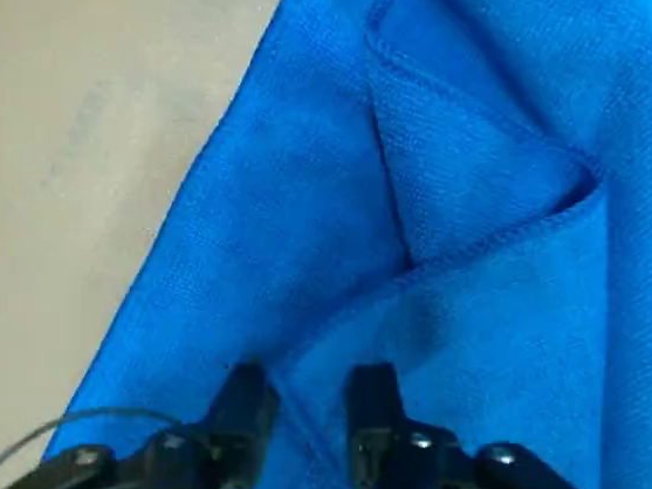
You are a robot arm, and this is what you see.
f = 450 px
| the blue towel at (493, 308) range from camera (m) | 0.165 |
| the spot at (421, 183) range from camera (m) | 0.158 |
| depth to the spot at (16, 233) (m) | 0.157 |
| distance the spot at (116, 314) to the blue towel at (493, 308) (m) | 0.136 |
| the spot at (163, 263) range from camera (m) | 0.159 |
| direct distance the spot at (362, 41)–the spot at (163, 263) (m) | 0.103 |
